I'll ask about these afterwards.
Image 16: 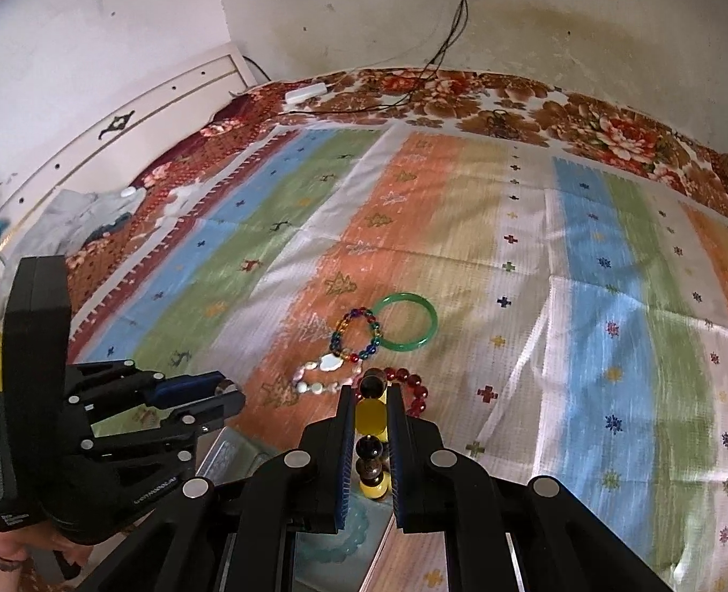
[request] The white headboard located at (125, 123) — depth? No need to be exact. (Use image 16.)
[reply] I'd estimate 0.73 m.
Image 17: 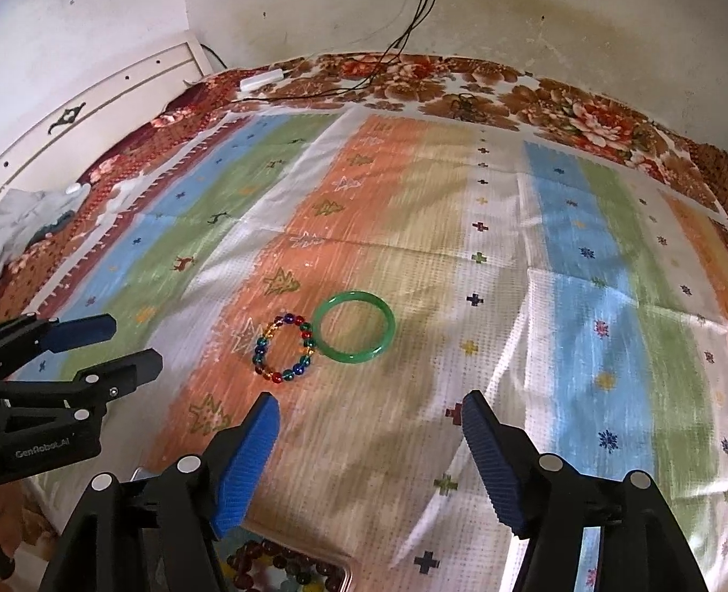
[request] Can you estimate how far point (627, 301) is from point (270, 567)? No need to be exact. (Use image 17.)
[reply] approx 0.42 m
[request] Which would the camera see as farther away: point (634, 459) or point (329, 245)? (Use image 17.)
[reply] That would be point (329, 245).
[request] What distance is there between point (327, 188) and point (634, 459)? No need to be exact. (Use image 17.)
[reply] My estimate is 0.48 m.
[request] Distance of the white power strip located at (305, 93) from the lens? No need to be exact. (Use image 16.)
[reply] 0.94 m from the camera.
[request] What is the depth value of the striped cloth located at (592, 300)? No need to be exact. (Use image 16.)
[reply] 0.33 m or so.
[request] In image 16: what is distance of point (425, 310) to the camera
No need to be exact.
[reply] It's about 0.35 m away.
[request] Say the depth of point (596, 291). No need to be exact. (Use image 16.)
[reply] Approximately 0.33 m.
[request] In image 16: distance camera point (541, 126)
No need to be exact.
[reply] Approximately 0.66 m.
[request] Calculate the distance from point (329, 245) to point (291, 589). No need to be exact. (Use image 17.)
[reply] Just about 0.32 m.
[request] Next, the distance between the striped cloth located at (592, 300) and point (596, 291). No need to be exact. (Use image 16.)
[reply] I'd say 0.02 m.
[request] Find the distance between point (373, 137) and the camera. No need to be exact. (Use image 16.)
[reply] The camera is 0.69 m from point (373, 137).
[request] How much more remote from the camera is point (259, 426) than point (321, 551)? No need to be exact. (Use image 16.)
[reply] by 0.09 m
